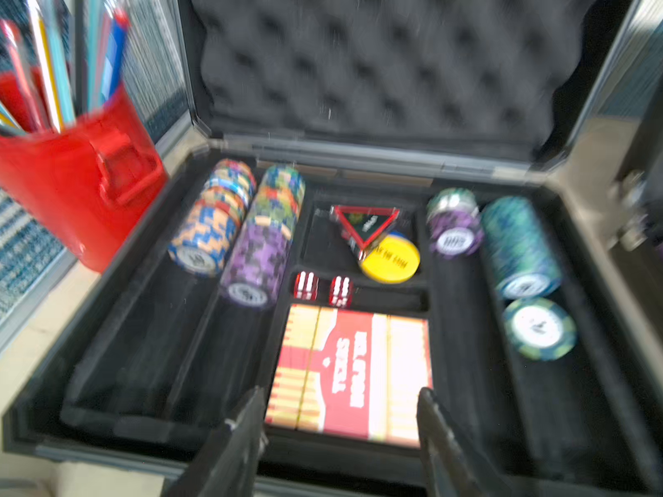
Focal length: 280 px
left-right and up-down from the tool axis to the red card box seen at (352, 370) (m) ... right 0.007, down 0.050
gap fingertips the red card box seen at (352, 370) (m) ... 0.072
